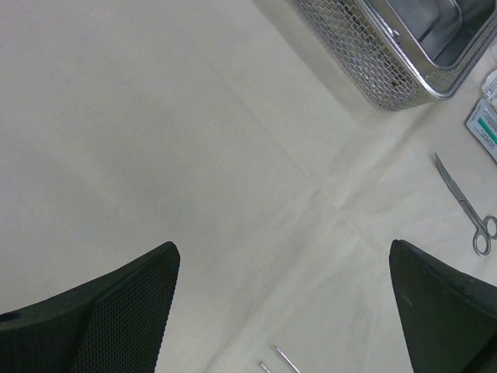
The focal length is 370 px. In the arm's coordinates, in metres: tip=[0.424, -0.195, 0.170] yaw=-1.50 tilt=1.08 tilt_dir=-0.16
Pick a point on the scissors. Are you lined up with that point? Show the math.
Scissors: pixel (479, 223)
Spot straight below the gripper: (210, 256)
Offset right in the image ~ 0.309 m
Offset up in the image ~ 0.040 m
Image right, in the arm's axes = (cos(yaw), sin(yaw)) = (cos(-1.50), sin(-1.50)) = (0.071, -0.997)
Image up, in the arm's axes = (-sin(yaw), cos(yaw)) = (0.997, 0.071)
Move = offset right * image right + offset up * image up = 0.309 * (0.071, -0.997) + 0.040 * (0.997, 0.071) = (0.062, -0.305) m
Goal = tip + move = (0.424, -0.195) + (0.062, -0.305) = (0.486, -0.500) m
Distance to move = sqrt(0.062**2 + (-0.305)**2) = 0.311 m
Lined up (within 0.02 m)? 0.311 >= 0.02, so no
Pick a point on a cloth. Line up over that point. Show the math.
Cloth: pixel (140, 122)
Spot straight below the gripper: (210, 256)
Offset right in the image ~ -0.058 m
Offset up in the image ~ 0.097 m
Image right, in the arm's axes = (cos(yaw), sin(yaw)) = (cos(-1.50), sin(-1.50)) = (0.071, -0.997)
Image up, in the arm's axes = (-sin(yaw), cos(yaw)) = (0.997, 0.071)
Move = offset right * image right + offset up * image up = -0.058 * (0.071, -0.997) + 0.097 * (0.997, 0.071) = (0.093, 0.065) m
Goal = tip + move = (0.424, -0.195) + (0.093, 0.065) = (0.517, -0.130) m
Distance to move = sqrt(0.093**2 + 0.065**2) = 0.113 m
Lined up to begin with (within 0.02 m)? 0.113 >= 0.02, so no
